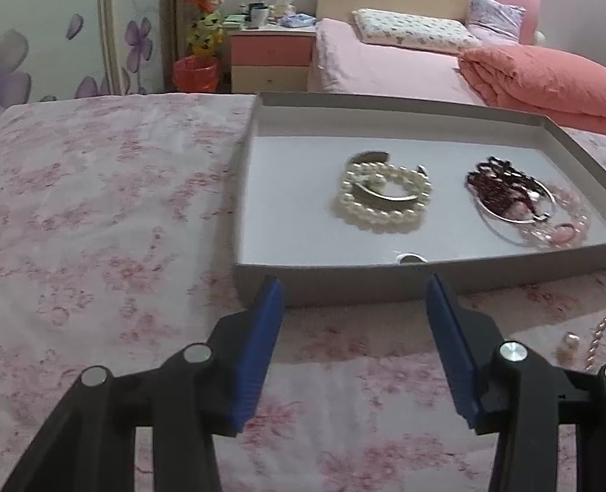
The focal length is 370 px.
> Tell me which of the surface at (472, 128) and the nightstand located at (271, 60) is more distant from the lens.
the nightstand located at (271, 60)
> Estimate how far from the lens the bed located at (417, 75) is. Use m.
1.315 metres
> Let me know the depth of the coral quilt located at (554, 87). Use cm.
95.4 centimetres
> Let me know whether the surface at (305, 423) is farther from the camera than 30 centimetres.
no
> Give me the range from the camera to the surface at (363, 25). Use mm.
1587 millimetres
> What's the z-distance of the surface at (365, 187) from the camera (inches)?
10.5 inches
